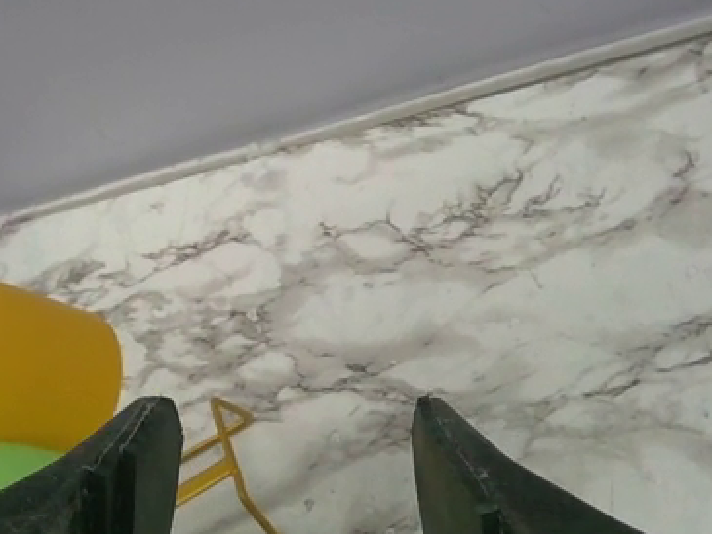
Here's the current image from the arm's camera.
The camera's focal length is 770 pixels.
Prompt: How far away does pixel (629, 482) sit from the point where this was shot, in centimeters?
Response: Its depth is about 39.8 cm.

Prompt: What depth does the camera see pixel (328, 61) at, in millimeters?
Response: Close to 571 mm.

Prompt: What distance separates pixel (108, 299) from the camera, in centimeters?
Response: 62.3 cm.

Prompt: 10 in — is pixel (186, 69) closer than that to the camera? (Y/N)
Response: N.

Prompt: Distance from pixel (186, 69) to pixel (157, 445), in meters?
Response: It comes to 0.494 m.

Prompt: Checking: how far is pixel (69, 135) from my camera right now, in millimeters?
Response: It's 642 mm away.

